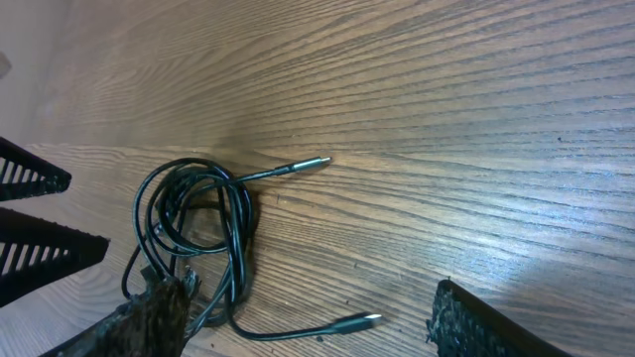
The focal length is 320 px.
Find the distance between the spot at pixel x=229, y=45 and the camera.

35.7 cm.

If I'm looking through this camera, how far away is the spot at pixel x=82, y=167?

51.8 cm.

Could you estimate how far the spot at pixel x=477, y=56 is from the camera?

19.9 cm.

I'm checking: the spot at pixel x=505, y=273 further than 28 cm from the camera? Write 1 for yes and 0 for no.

0

